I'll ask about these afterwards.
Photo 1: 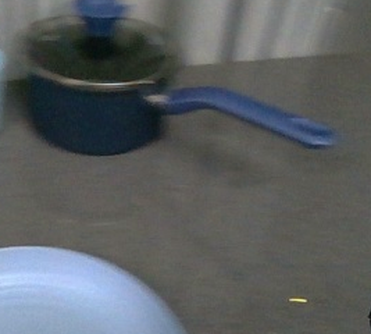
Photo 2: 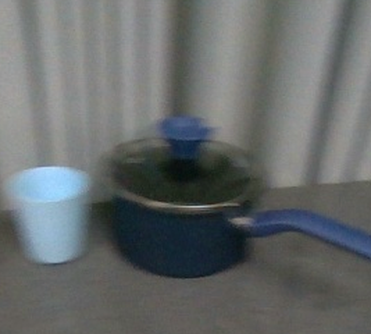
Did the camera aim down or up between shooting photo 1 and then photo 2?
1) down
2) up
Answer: 2)
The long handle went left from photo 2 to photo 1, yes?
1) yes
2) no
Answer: 1)
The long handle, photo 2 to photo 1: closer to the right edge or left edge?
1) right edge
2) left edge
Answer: 2)
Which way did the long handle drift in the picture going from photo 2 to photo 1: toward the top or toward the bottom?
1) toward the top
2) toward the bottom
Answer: 1)
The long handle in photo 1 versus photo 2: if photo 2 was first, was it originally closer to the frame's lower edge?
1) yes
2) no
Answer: 1)
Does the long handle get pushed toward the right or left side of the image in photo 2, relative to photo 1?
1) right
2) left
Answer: 1)
